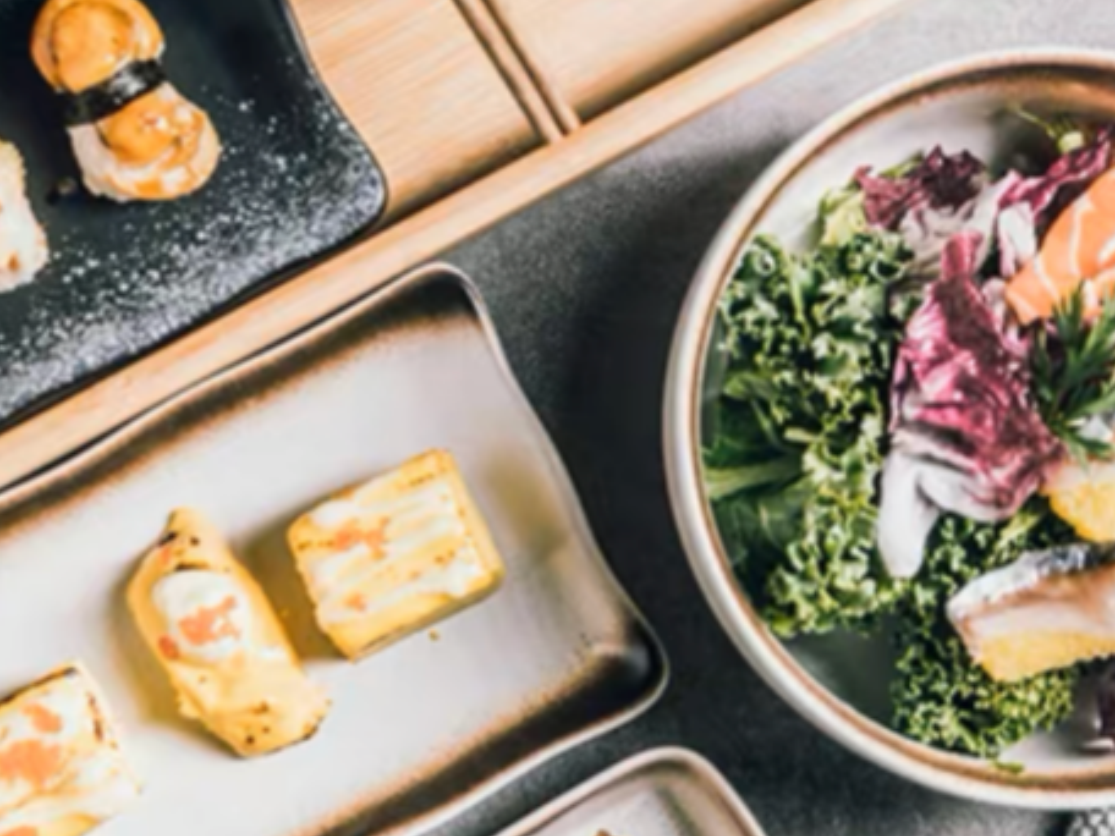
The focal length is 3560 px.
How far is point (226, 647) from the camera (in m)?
0.869
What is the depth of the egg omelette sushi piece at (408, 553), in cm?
87.3
